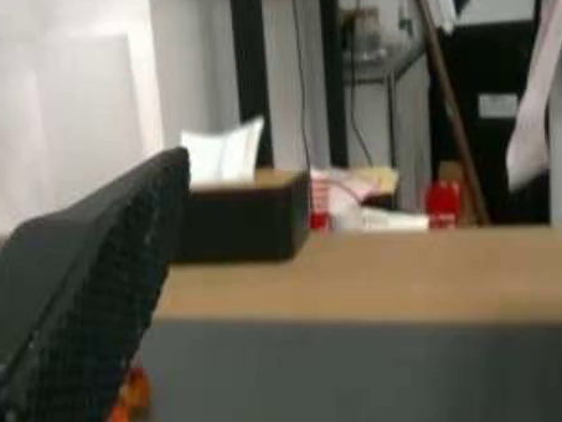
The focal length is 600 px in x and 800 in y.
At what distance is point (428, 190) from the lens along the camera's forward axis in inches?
105.22

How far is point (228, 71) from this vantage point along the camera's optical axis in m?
1.103

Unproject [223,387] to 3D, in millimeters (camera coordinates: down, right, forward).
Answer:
(113, -46, 544)

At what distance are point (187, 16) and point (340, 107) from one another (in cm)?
58.7

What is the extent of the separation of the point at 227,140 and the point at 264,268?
166 mm

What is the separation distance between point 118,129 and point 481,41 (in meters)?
2.173

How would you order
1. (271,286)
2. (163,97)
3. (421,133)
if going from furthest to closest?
(421,133)
(163,97)
(271,286)

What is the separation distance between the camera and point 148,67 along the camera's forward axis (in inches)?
34.90

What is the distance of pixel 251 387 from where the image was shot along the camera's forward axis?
53.7 cm

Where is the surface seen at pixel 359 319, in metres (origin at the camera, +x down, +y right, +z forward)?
(0.082, 0.080, 0.611)

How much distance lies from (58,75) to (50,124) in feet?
0.199

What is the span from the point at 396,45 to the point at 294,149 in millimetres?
1170

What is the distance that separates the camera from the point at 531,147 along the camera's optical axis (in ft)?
0.911

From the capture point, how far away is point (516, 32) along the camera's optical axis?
2.577 metres

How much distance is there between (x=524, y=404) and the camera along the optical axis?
44.5 cm

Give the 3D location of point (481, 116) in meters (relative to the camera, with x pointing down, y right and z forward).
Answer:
(-0.336, 0.957, 2.748)

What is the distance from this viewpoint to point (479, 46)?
8.759ft

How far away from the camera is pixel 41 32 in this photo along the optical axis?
0.944 meters

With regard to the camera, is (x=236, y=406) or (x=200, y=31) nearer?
(x=236, y=406)

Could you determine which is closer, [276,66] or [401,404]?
[401,404]

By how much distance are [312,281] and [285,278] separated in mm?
36

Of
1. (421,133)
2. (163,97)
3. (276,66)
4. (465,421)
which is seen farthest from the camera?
(421,133)

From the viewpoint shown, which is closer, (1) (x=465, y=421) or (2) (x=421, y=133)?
(1) (x=465, y=421)
